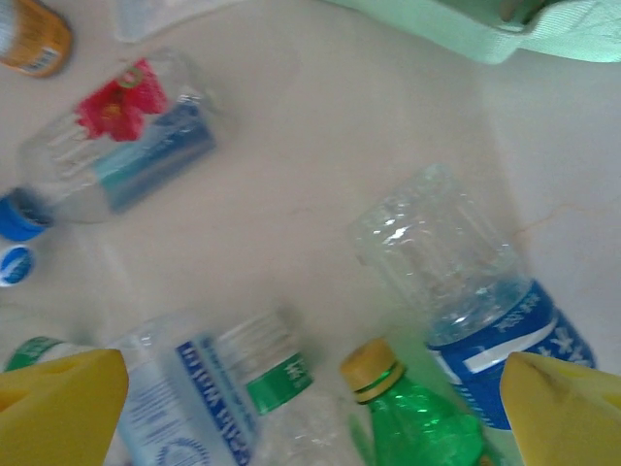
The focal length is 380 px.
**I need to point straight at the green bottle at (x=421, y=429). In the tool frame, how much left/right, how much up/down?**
right: 5.3 centimetres / down: 9.4 centimetres

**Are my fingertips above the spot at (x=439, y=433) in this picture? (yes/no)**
yes

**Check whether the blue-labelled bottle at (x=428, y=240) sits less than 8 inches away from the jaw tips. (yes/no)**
yes

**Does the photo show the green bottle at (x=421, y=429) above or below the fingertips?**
below

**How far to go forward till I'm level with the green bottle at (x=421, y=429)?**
5.2 centimetres

